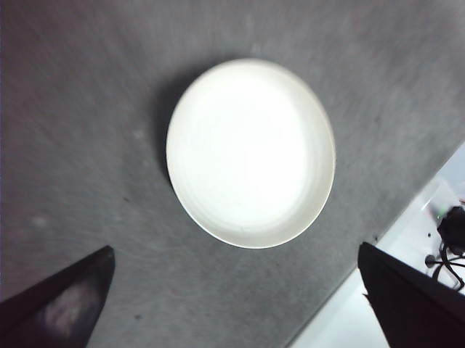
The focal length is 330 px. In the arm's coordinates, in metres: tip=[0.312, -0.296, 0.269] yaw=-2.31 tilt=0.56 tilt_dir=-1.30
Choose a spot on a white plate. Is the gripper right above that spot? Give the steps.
White plate: at (251, 152)
Where the gripper would land: (167, 226)
Error right in the picture ~ 0.095 m
Error up in the picture ~ 0.085 m
Picture right, in the arm's axes = (cos(yaw), sin(yaw)) = (cos(-2.31), sin(-2.31)) = (-0.674, -0.739)
Picture up, in the arm's axes = (-sin(yaw), cos(yaw)) = (0.739, -0.674)
Move = error right * picture right + error up * picture up = 0.095 * (-0.674, -0.739) + 0.085 * (0.739, -0.674) = (-0.001, -0.127) m
Goal = tip + move = (0.312, -0.296) + (-0.001, -0.127) = (0.311, -0.423) m
Length of the move = sqrt((-0.001)**2 + (-0.127)**2) = 0.127 m
Lined up (within 0.02 m)? 0.127 >= 0.02, so no
